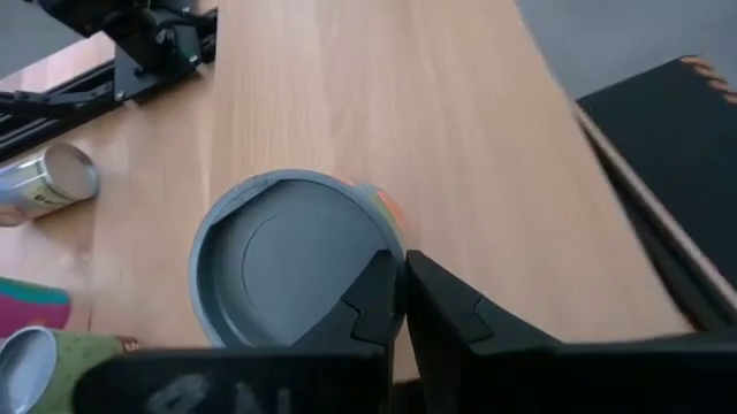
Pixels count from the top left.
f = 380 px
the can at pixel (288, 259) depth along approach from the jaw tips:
0.7 centimeters.
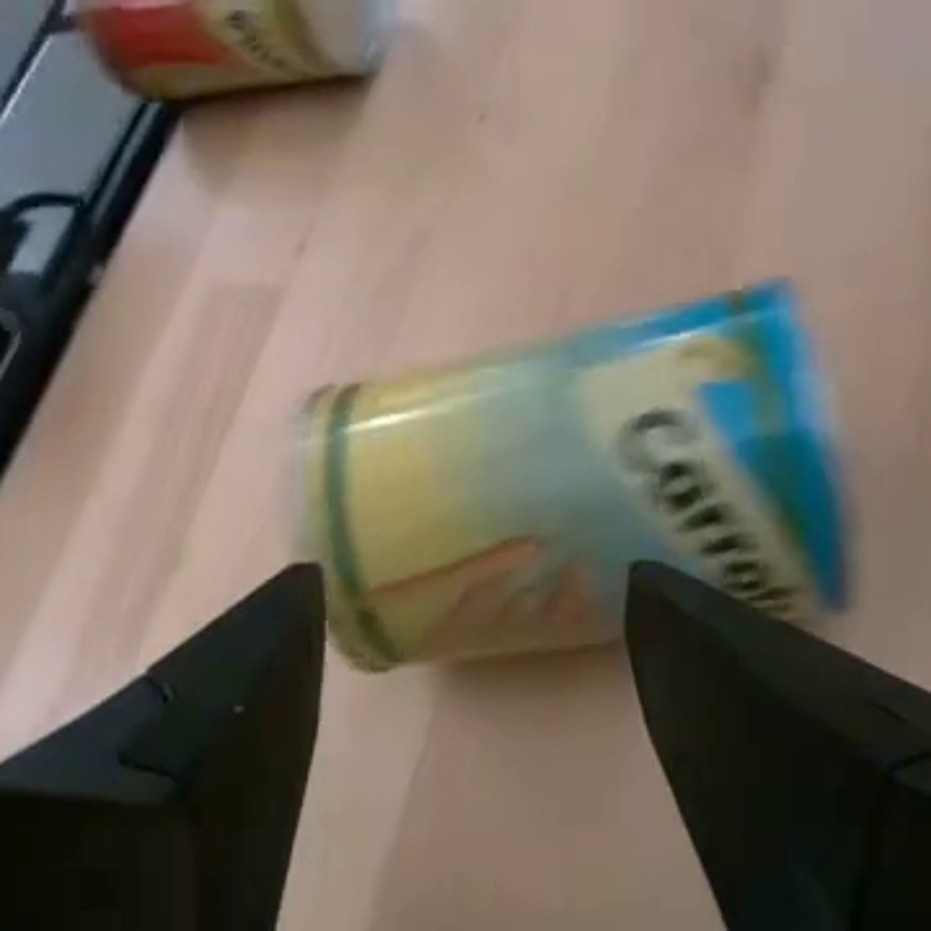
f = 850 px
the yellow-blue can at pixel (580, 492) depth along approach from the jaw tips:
4.3 centimeters.
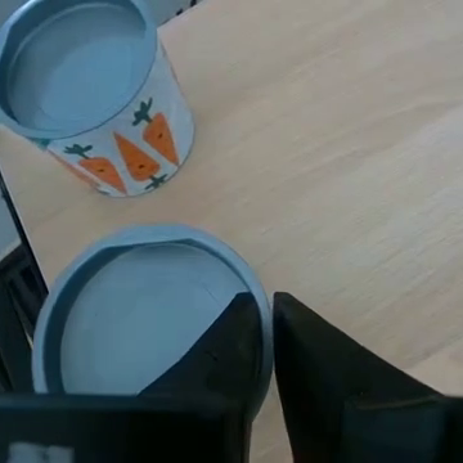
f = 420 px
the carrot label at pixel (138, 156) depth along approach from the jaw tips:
6.6 centimeters.
